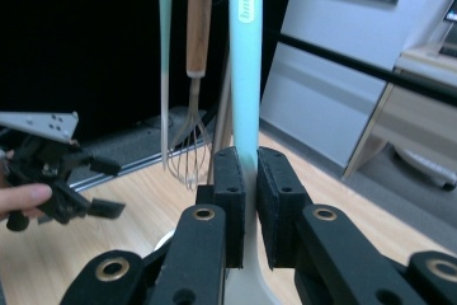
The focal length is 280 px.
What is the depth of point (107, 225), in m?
0.442
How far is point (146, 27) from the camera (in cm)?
136.5
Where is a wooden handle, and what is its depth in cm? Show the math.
Pixel: (194, 48)
Endpoints: (187, 38), (209, 39)
Size in the image = √((209 − 187)² + (39 − 38)²) = 22 px
Actual size ≈ 1.8 cm
Depth = focal length × actual size ÷ size in the image = 280 × 1.8 ÷ 22 = 22.9 cm
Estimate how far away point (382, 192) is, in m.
1.544
